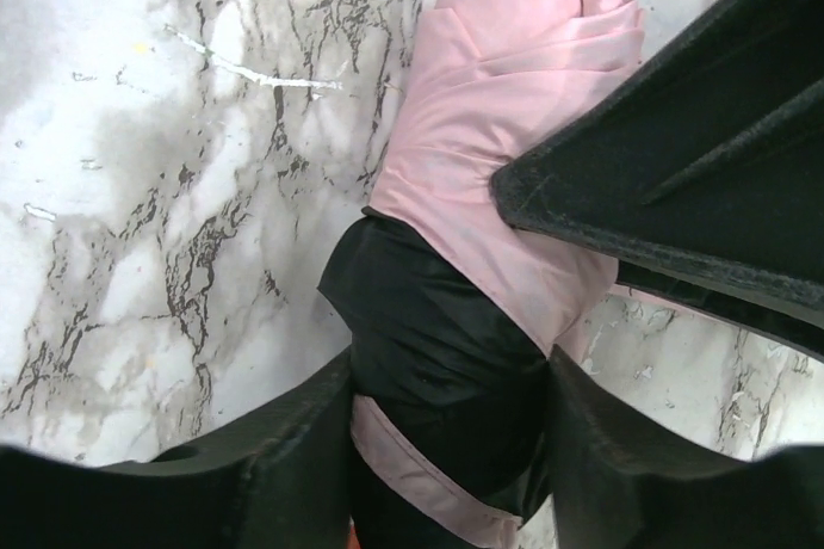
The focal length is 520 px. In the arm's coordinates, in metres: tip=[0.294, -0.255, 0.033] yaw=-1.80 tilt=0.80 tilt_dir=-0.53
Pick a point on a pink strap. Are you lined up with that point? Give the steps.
Pink strap: pixel (487, 526)
Where the gripper would land, going straight down: (454, 356)
Offset right in the picture ≈ -0.001 m
Offset up in the picture ≈ -0.034 m
Picture right, in the arm's axes = (cos(yaw), sin(yaw)) = (cos(-1.80), sin(-1.80)) = (-0.227, -0.974)
Picture up, in the arm's axes = (-sin(yaw), cos(yaw)) = (0.974, -0.227)
Move = offset right * picture right + offset up * picture up = -0.001 * (-0.227, -0.974) + (-0.034) * (0.974, -0.227) = (-0.033, 0.009) m
New position = tip + move = (0.294, -0.255) + (-0.033, 0.009) = (0.261, -0.246) m
Length of the move = sqrt((-0.033)^2 + 0.009^2) = 0.034 m
Lined up (within 0.02 m)? 0.034 >= 0.02, so no
